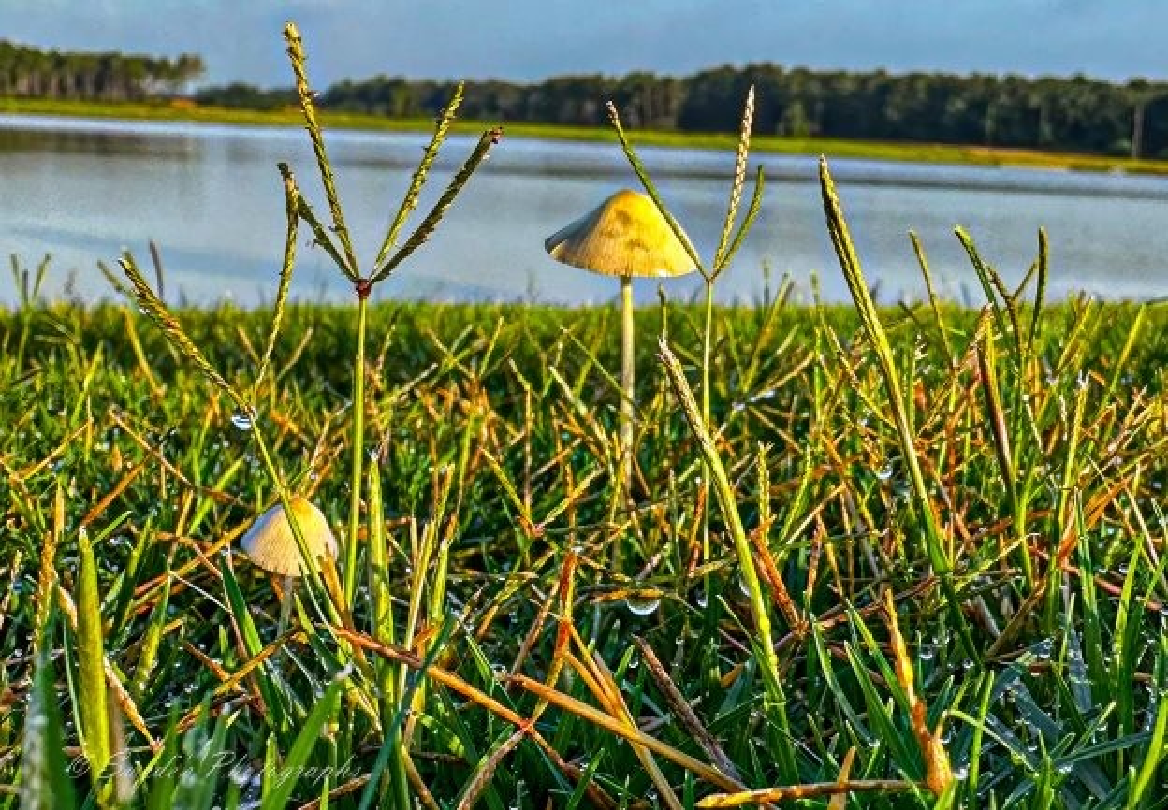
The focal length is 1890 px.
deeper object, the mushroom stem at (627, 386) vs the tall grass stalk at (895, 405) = The mushroom stem
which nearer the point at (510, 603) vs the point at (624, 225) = The point at (510, 603)
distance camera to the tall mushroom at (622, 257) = 43.9 centimeters
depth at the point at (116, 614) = 36.1 centimeters
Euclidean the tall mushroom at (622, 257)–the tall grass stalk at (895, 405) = 15.0 centimeters
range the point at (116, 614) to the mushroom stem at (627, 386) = 13.0 centimeters
